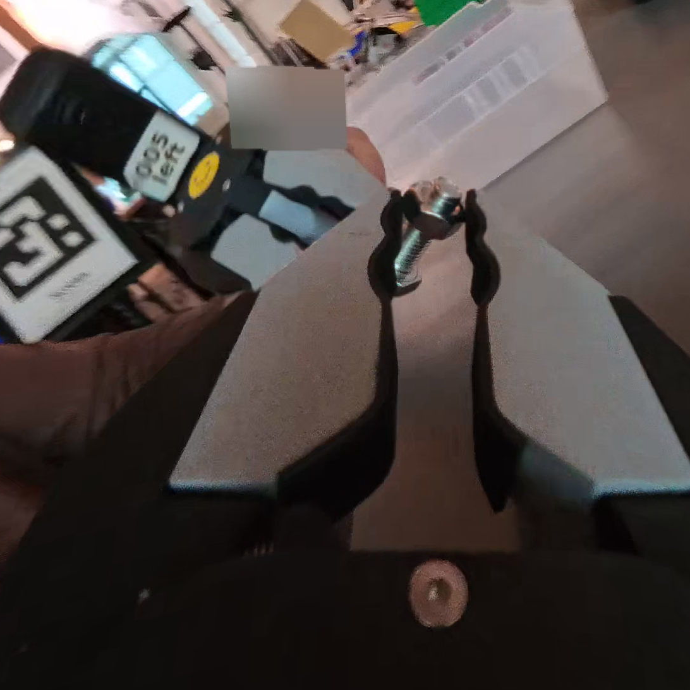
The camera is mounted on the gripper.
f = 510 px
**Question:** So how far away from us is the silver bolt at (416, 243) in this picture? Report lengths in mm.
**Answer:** 140

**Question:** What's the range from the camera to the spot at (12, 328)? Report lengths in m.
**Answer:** 0.909

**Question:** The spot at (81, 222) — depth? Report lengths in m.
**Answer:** 0.883

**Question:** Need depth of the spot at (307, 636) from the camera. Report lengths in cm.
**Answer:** 5.4

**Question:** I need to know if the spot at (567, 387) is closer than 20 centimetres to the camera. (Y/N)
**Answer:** Y

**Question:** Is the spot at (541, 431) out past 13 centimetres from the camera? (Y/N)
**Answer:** N

